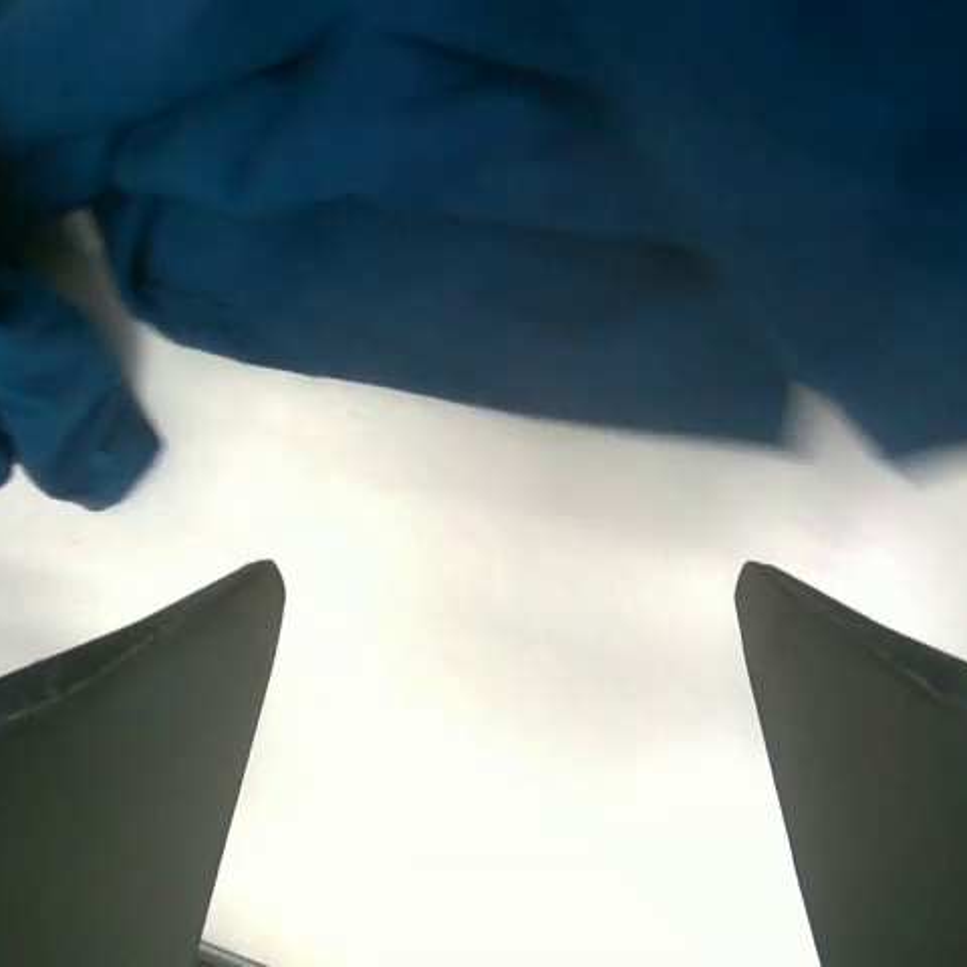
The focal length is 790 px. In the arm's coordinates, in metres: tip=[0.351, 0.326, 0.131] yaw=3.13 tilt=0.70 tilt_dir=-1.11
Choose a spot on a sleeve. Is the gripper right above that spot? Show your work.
Sleeve: at (13, 381)
Where the gripper would land: (642, 451)
Error right in the image ≈ -0.204 m
Error up in the image ≈ 0.023 m
Image right, in the arm's axes = (cos(yaw), sin(yaw)) = (cos(3.13), sin(3.13)) = (-1.000, 0.012)
Image up, in the arm's axes = (-sin(yaw), cos(yaw)) = (-0.012, -1.000)
Move = error right × image right + error up × image up = -0.204 × (-1.000, 0.012) + 0.023 × (-0.012, -1.000) = (0.204, -0.025) m
Goal = tip + move = (0.351, 0.326) + (0.204, -0.025) = (0.555, 0.301) m
Distance to move = √(0.204² + (-0.025)²) = 0.206 m
Lined up (within 0.02 m)? 0.206 ≥ 0.02, so no
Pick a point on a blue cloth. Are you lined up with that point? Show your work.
Blue cloth: at (631, 212)
Where the gripper would land: (642, 451)
Error right in the image ≈ -0.004 m
Error up in the image ≈ 0.075 m
Image right, in the arm's axes = (cos(yaw), sin(yaw)) = (cos(3.13), sin(3.13)) = (-1.000, 0.012)
Image up, in the arm's axes = (-sin(yaw), cos(yaw)) = (-0.012, -1.000)
Move = error right × image right + error up × image up = -0.004 × (-1.000, 0.012) + 0.075 × (-0.012, -1.000) = (0.003, -0.075) m
Goal = tip + move = (0.351, 0.326) + (0.003, -0.075) = (0.354, 0.251) m
Distance to move = √(0.003² + (-0.075)²) = 0.075 m
Lined up (within 0.02 m)? 0.075 ≥ 0.02, so no
